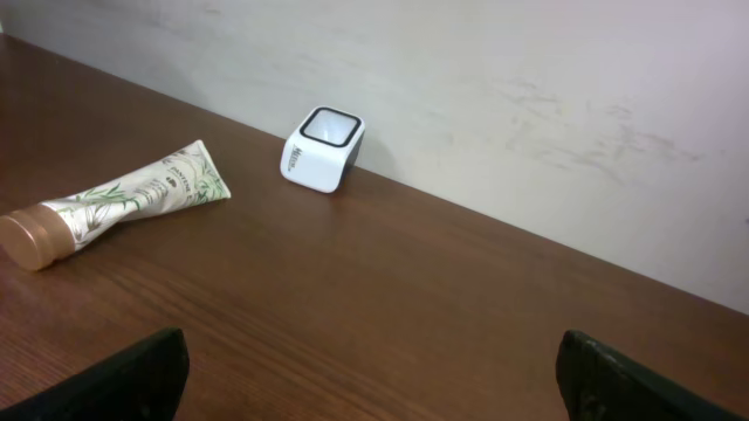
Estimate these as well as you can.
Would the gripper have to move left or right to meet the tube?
left
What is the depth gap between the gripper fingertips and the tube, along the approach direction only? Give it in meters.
~0.187 m
